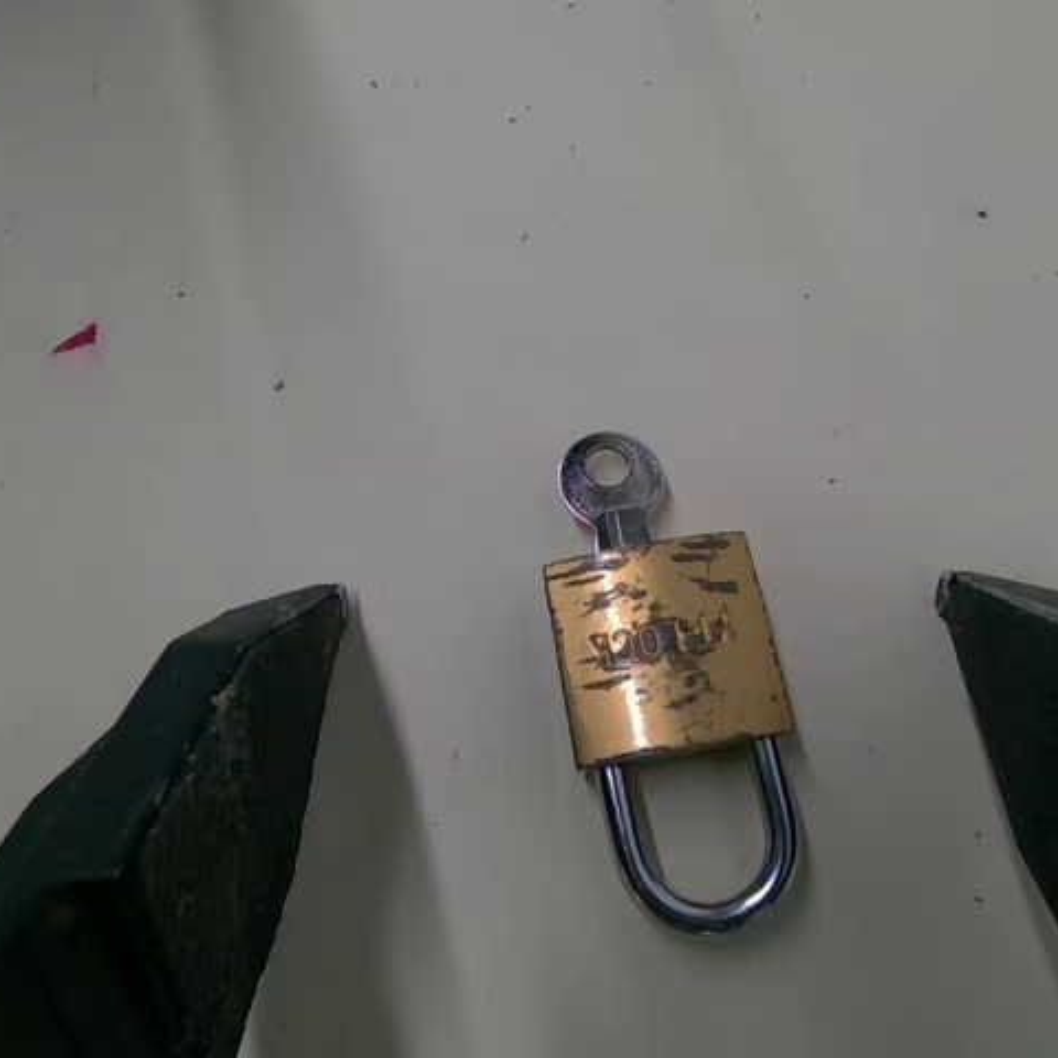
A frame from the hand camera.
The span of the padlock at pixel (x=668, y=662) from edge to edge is 2.3 cm.
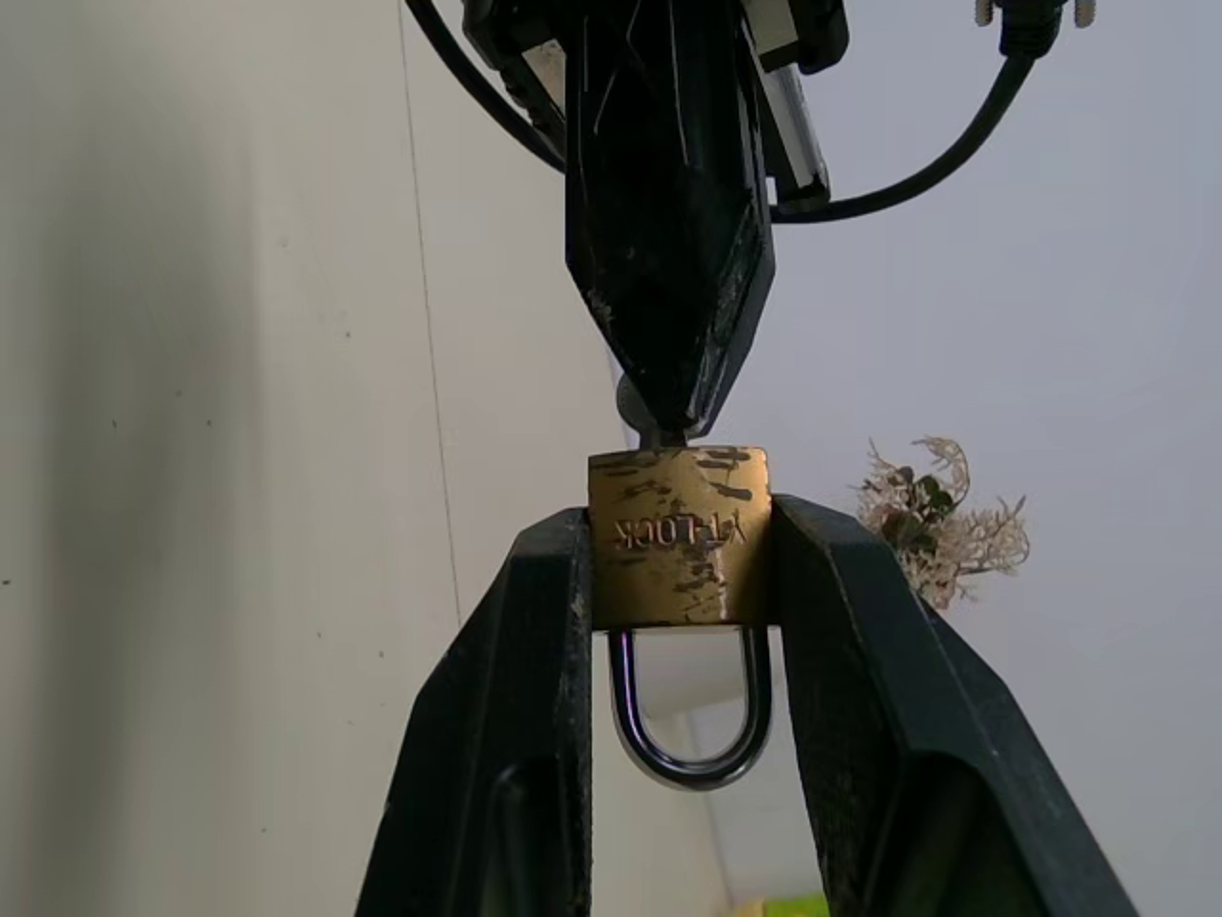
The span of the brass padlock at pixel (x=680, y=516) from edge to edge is 2.2 cm.
